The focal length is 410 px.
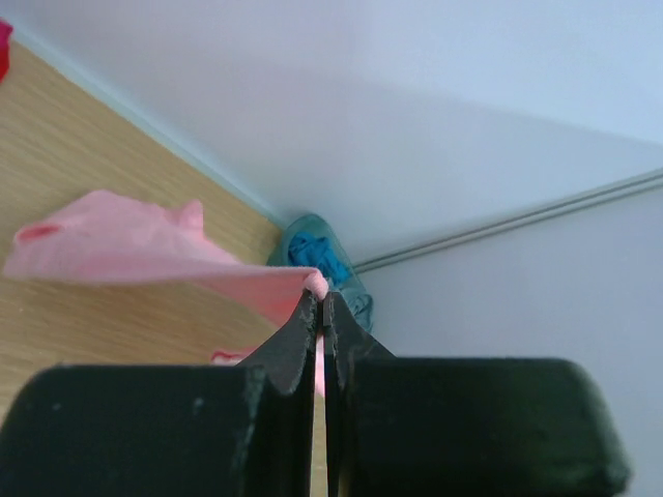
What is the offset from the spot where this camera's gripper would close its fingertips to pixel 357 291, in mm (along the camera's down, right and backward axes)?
(96, 75, -996)

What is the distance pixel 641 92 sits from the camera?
69.7cm

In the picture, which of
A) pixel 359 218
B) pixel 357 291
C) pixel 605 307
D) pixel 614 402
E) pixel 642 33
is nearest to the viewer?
pixel 642 33

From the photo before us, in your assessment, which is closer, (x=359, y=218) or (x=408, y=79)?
(x=408, y=79)

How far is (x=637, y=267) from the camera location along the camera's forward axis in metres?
0.828

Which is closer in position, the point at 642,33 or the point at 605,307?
the point at 642,33

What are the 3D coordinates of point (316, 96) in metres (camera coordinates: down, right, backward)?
(-0.277, -0.029, -0.730)

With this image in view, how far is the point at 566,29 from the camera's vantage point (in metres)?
0.604

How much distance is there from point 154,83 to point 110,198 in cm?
22.1

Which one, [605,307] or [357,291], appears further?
[357,291]

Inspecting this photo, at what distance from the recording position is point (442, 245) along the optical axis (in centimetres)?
111.9

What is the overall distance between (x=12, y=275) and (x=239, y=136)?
454 mm

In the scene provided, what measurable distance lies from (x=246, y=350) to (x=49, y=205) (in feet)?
1.406

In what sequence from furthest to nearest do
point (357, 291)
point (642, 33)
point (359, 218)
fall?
point (357, 291), point (359, 218), point (642, 33)

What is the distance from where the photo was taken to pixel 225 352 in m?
0.767

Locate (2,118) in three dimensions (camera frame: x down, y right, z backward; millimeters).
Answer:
(-186, -465, -567)

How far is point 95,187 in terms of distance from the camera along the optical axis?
653 mm

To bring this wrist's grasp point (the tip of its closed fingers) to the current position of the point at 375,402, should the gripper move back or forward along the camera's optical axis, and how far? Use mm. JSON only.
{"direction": "back", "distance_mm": 115}

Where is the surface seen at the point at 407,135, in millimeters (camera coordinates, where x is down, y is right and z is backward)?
(-228, 148, -802)

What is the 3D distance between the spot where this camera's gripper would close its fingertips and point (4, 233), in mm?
575

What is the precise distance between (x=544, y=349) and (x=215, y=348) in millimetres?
685

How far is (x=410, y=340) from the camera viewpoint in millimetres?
1063

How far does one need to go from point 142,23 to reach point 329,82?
30.5 cm

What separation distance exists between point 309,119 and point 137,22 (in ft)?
1.038

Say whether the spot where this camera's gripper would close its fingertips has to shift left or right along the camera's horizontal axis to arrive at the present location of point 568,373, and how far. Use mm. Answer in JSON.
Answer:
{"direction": "right", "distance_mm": 23}

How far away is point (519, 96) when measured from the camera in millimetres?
712

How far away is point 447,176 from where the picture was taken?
0.904 metres
